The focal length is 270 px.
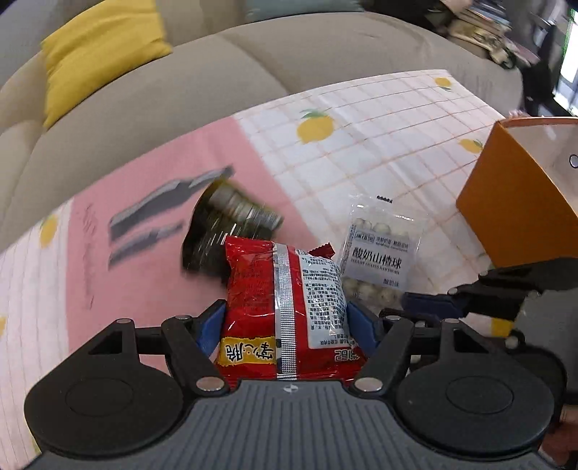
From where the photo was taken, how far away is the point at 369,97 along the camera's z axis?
0.384 m

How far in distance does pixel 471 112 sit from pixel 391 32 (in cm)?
42.5

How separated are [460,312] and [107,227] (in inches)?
15.30

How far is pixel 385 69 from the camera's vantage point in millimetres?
452

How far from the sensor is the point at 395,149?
0.312 metres

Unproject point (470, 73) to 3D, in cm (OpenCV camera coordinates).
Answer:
(53.6, -50.1, 54.8)

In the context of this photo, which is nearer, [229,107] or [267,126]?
[267,126]

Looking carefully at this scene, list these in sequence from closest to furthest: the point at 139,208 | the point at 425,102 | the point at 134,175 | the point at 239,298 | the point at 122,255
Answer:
the point at 239,298
the point at 122,255
the point at 139,208
the point at 134,175
the point at 425,102

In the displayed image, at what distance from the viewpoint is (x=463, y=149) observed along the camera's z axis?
1.013 feet

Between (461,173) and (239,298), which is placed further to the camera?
(461,173)

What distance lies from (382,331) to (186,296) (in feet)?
0.619

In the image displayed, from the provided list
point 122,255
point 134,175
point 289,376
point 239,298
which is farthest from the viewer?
point 134,175

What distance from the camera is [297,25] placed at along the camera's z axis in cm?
61.4

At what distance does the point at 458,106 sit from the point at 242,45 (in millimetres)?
560

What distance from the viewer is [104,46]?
0.492 m

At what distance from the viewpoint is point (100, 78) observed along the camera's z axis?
1.697 feet

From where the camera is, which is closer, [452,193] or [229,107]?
[452,193]

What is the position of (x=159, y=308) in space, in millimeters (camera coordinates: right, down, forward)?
(-124, 64, 229)

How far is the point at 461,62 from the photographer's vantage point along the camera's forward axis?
1.757 ft

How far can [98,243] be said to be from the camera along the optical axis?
0.277m

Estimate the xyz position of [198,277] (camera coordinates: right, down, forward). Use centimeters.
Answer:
(-8.7, 3.3, 24.3)

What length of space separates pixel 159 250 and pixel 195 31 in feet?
3.036

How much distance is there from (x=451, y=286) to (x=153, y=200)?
34.4cm
